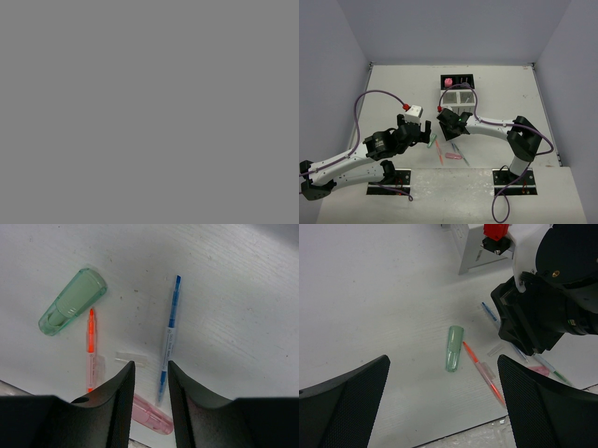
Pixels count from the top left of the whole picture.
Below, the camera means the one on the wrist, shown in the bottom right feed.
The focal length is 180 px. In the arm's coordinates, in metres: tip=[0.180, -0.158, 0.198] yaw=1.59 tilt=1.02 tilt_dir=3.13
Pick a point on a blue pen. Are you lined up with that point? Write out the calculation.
Blue pen: at (488, 310)
Going straight down, the gripper lands at: (440, 369)
Offset right in the image ~ 0.091 m
Offset up in the image ~ 0.113 m
Image right, in the arm's axes = (cos(yaw), sin(yaw)) = (cos(1.59), sin(1.59)) = (-0.019, 1.000)
Image up, in the arm's axes = (-sin(yaw), cos(yaw)) = (-1.000, -0.019)
Move = offset right * image right + offset up * image up = 0.091 * (-0.019, 1.000) + 0.113 * (-1.000, -0.019) = (-0.115, 0.089) m
Goal = tip + move = (0.180, -0.158) + (-0.115, 0.089) = (0.065, -0.069) m
Length of the move = sqrt((-0.115)**2 + 0.089**2) = 0.145 m
Lined up (within 0.02 m)? 0.145 >= 0.02, so no
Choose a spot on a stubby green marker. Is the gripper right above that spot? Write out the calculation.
Stubby green marker: at (454, 348)
Going straight down, the gripper lands at: (440, 369)
Offset right in the image ~ 0.025 m
Offset up in the image ~ 0.038 m
Image right, in the arm's axes = (cos(yaw), sin(yaw)) = (cos(1.59), sin(1.59)) = (-0.019, 1.000)
Image up, in the arm's axes = (-sin(yaw), cos(yaw)) = (-1.000, -0.019)
Move = offset right * image right + offset up * image up = 0.025 * (-0.019, 1.000) + 0.038 * (-1.000, -0.019) = (-0.038, 0.024) m
Goal = tip + move = (0.180, -0.158) + (-0.038, 0.024) = (0.142, -0.134) m
Length of the move = sqrt((-0.038)**2 + 0.024**2) = 0.045 m
Lined up (within 0.02 m)? 0.045 >= 0.02, so no
